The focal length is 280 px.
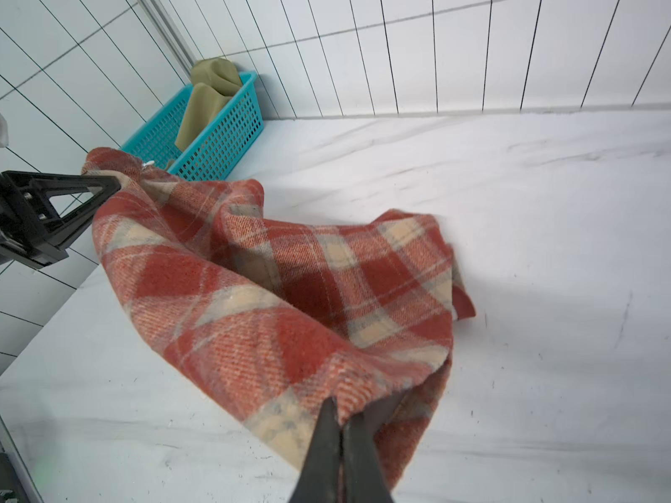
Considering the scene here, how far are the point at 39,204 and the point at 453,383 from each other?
42.0 centimetres

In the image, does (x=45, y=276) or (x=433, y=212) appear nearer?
(x=433, y=212)

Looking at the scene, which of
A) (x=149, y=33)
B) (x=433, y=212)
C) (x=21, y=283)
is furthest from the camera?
(x=149, y=33)

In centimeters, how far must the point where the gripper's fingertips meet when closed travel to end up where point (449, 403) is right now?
21.0

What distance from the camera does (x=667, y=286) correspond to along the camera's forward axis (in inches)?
9.82

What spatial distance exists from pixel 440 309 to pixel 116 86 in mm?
765

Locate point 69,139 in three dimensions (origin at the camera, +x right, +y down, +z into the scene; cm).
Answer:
(-52.5, -20.6, 56.9)

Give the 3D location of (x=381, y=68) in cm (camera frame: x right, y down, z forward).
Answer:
(8.3, -30.8, 50.7)

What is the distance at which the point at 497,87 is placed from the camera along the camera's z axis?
1.453 ft

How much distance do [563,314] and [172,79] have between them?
0.879 meters

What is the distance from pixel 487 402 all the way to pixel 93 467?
45.4cm

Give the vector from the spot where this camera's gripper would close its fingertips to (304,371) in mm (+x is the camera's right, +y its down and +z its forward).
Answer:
(-14, -12, 2)

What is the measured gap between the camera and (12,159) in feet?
1.673

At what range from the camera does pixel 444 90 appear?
0.483 meters

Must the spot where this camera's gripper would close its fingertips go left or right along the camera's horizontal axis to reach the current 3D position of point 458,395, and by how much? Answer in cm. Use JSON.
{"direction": "right", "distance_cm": 11.2}

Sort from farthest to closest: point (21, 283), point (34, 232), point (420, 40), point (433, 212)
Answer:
point (21, 283) → point (420, 40) → point (433, 212) → point (34, 232)

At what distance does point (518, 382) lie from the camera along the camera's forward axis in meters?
0.249

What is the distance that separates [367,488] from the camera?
2.37 inches

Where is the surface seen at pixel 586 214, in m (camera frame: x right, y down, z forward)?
(0.283, -0.039, 0.310)

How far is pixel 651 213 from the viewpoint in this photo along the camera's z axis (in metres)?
0.287

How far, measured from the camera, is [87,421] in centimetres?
38.6

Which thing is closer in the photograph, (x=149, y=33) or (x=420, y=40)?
(x=420, y=40)

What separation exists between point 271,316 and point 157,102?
30.47 inches

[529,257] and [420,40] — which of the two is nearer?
[529,257]

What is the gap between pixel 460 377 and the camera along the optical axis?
26.8 centimetres

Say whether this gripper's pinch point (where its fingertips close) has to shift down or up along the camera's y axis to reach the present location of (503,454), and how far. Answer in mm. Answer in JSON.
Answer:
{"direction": "down", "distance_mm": 105}

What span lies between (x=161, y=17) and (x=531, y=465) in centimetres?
94.8
